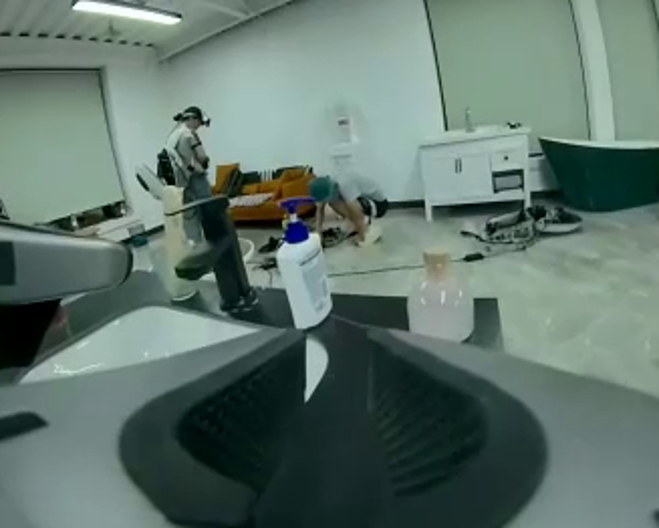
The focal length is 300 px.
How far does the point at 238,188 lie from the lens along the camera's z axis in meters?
3.64

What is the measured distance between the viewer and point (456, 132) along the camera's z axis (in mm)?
2572

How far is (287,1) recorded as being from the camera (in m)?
2.44

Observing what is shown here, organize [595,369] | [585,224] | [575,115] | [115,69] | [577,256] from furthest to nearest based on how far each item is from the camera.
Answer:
[115,69] → [575,115] → [585,224] → [577,256] → [595,369]

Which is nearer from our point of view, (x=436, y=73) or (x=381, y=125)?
(x=436, y=73)

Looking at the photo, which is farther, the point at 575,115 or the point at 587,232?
the point at 575,115

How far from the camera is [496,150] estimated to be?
2.17 meters

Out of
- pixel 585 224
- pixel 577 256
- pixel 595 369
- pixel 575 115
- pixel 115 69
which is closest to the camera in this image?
pixel 595 369

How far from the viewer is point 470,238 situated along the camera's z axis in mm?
2168

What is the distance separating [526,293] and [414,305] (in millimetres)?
1455

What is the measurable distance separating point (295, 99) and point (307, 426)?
3.45 metres

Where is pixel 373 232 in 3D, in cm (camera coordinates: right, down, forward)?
(36.7, -25.0, 249.7)

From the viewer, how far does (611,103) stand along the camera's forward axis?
189.4 centimetres

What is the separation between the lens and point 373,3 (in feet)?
7.52

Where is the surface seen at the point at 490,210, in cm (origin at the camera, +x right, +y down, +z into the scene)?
(147.2, -43.2, 254.4)

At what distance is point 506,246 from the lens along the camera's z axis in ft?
6.31

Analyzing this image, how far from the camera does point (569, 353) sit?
103.9 cm

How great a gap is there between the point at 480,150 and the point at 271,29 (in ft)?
8.91

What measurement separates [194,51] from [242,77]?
38.95 inches

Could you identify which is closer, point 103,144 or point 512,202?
point 512,202

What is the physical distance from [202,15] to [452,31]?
9.873 ft

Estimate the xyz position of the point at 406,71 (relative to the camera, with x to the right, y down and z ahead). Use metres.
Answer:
(0.770, -1.860, 2.520)

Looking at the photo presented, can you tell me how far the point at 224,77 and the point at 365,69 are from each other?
6.262 ft
